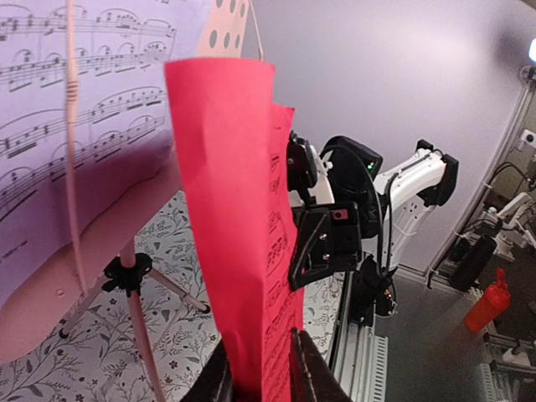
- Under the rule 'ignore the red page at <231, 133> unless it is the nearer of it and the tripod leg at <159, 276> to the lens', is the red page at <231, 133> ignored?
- No
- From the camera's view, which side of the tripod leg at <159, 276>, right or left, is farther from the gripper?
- Left
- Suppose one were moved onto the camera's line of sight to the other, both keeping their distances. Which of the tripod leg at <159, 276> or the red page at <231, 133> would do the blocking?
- The red page
